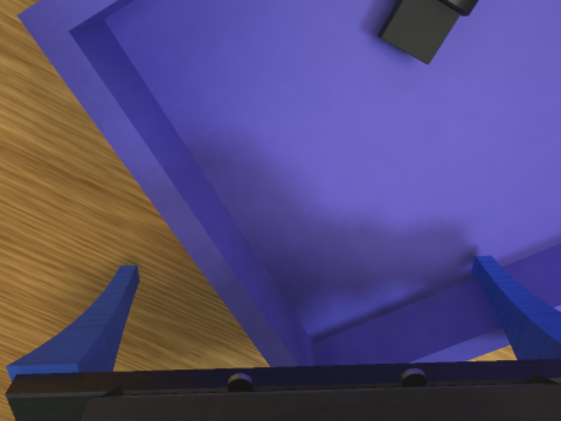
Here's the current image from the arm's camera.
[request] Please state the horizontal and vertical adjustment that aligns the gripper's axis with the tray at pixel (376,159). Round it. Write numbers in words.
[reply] Two centimetres to the right, then three centimetres up.
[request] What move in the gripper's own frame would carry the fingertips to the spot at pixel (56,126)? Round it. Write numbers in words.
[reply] Seven centimetres to the left, then four centimetres up, then one centimetre forward.
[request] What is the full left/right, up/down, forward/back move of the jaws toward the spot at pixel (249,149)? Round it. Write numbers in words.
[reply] Two centimetres to the left, then four centimetres up, then one centimetre forward.
